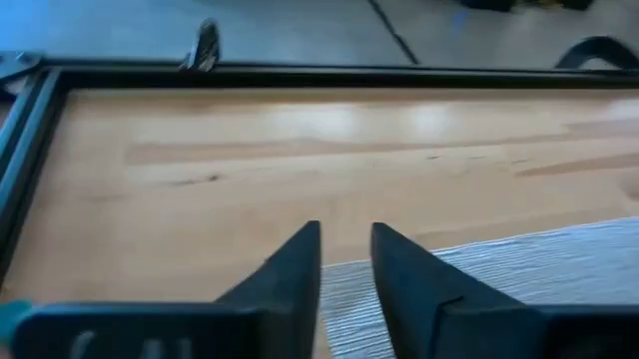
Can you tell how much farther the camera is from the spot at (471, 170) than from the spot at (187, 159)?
51 millimeters.

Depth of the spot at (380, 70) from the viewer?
368 millimeters.

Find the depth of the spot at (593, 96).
460 millimeters.

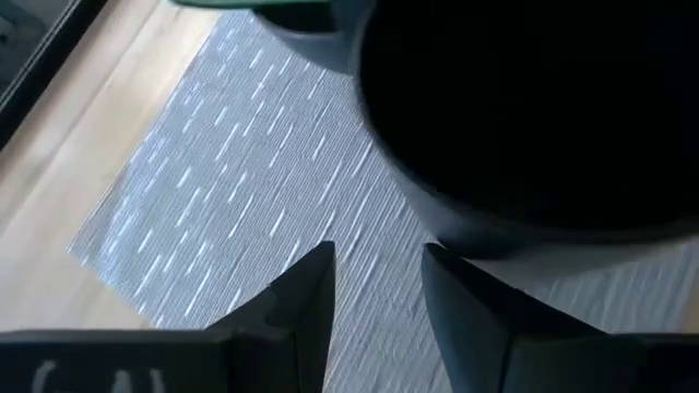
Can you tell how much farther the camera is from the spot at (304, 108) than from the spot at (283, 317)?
188 millimeters.

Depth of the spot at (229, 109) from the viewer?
277 millimeters.

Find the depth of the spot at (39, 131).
369 millimeters.

